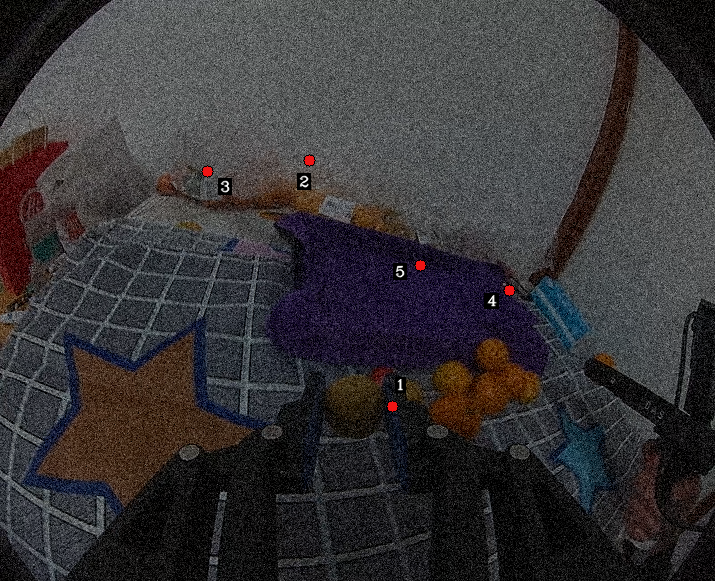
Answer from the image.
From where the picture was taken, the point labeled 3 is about 29.9 centimeters away.
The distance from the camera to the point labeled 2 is 45.6 centimeters.
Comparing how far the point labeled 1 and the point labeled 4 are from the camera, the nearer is the point labeled 1.
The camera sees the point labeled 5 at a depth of 41.1 centimeters.
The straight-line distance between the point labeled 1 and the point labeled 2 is 48.9 centimeters.
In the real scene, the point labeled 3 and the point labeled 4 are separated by 56.7 centimeters, point to point.
